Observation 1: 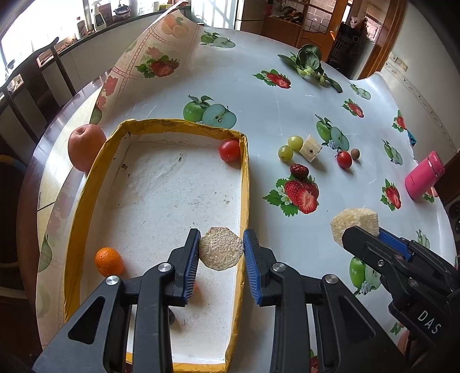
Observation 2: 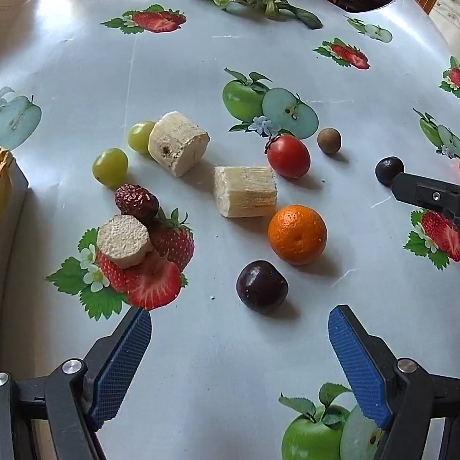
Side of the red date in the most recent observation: left.
